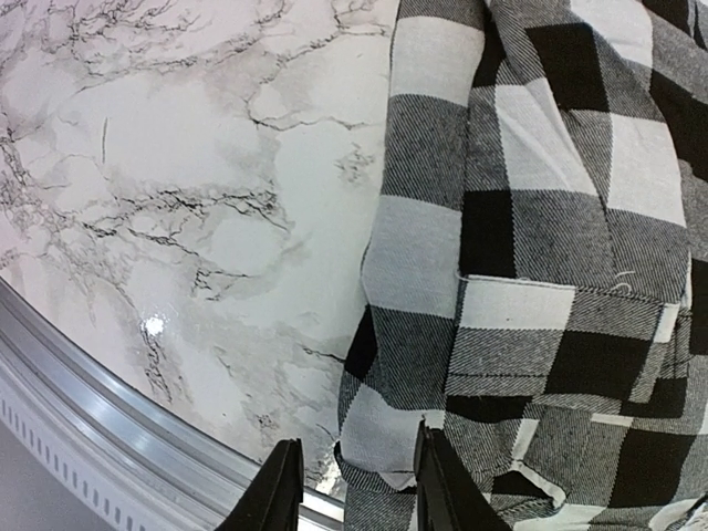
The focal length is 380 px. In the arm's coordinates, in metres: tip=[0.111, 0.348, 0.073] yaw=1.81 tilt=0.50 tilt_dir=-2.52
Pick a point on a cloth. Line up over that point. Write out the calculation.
Cloth: pixel (534, 270)
Spot straight below the gripper: (373, 396)
Gap right in the picture: about 0.059 m
Gap up in the picture: about 0.048 m
Picture right, in the arm's axes = (cos(yaw), sin(yaw)) = (cos(1.81), sin(1.81)) = (-0.237, 0.972)
Picture up, in the arm's axes = (-sin(yaw), cos(yaw)) = (-0.972, -0.237)
Move = gap right * picture right + gap up * picture up = 0.059 * (-0.237, 0.972) + 0.048 * (-0.972, -0.237) = (-0.061, 0.046) m
Goal = tip + move = (0.111, 0.348) + (-0.061, 0.046) = (0.050, 0.394) m
Distance to move = sqrt((-0.061)^2 + 0.046^2) = 0.076 m
Already lined up (within 0.02 m)? 0.076 >= 0.02, so no
